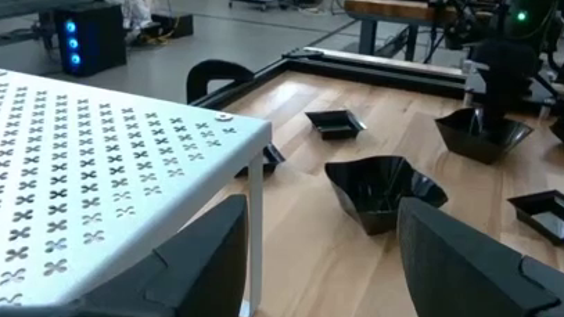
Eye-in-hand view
point (87, 57) depth (from camera)	3.32m
nearer to lens (point (154, 90) / point (25, 53))	Point (154, 90)
point-to-point distance point (87, 57)–point (334, 234)	3.41m
point (49, 144) distance to camera	0.22m
